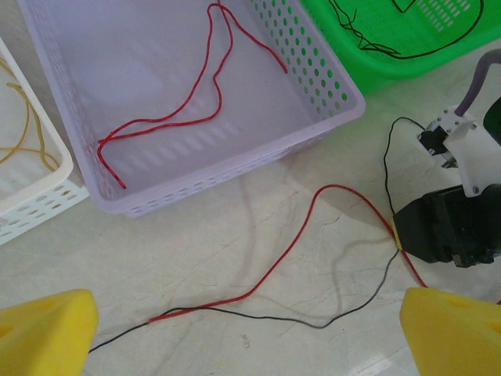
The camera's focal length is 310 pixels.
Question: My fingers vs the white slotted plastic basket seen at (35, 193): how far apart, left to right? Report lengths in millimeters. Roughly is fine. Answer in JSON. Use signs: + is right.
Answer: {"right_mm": -151}

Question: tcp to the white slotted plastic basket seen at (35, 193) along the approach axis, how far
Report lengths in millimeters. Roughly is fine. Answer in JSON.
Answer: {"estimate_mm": 126}

